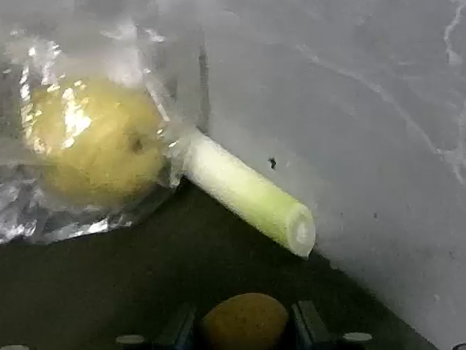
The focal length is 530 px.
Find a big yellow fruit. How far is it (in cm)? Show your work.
Pixel: (93, 132)
Edge pixels: (87, 78), (103, 207)
Apparent size = sqrt((103 - 87)^2 + (207 - 78)^2) = 130 px
Real size ≈ 5.0 cm
Depth = focal length * real size / apparent size = 530 * 5.0 / 130 = 20.4 cm
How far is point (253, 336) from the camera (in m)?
0.139
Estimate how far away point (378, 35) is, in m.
0.149
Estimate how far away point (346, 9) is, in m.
0.152
